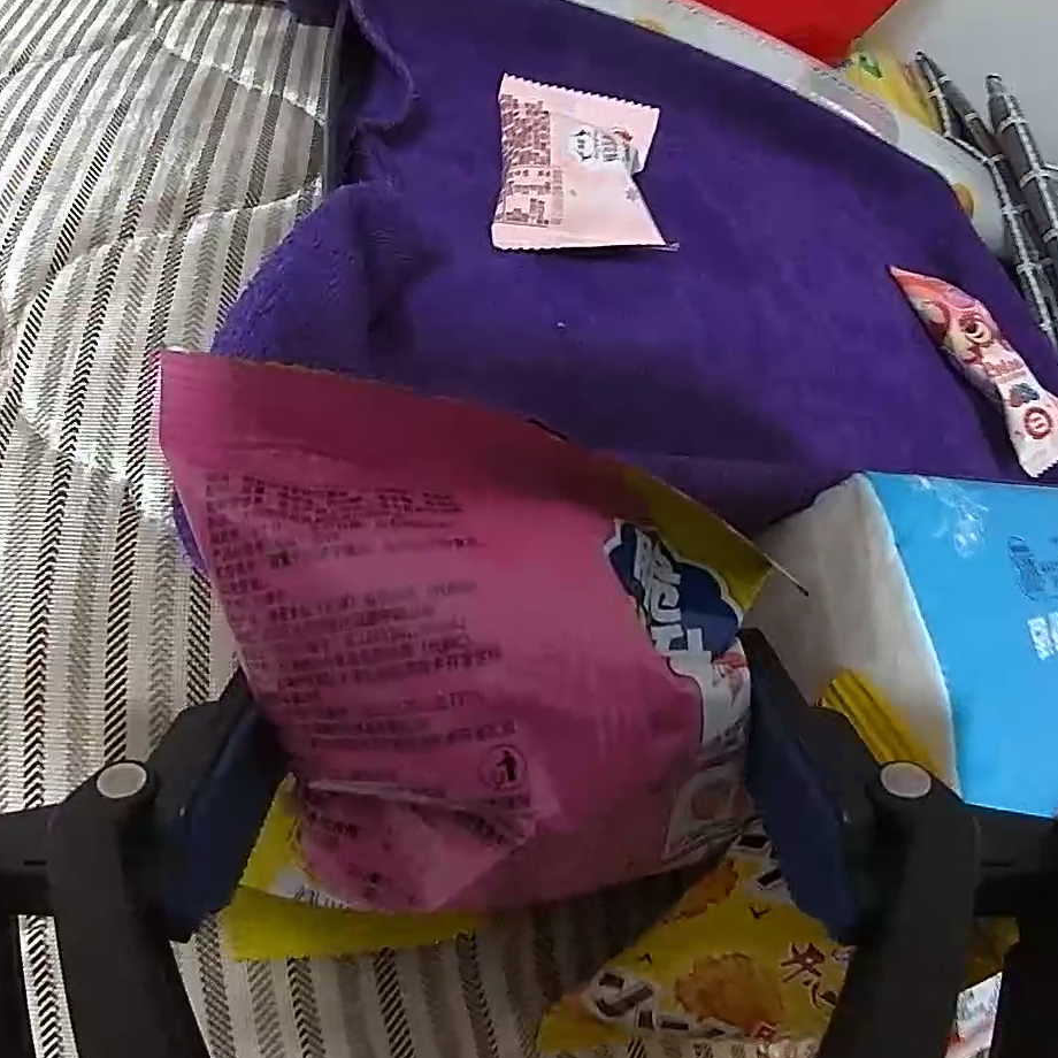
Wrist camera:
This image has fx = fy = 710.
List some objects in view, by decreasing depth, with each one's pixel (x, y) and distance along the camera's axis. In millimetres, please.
- yellow snack bag: [873, 68], 353 mm
- small pink snack packet: [572, 159], 197 mm
- yellow snack bag: [277, 911], 99 mm

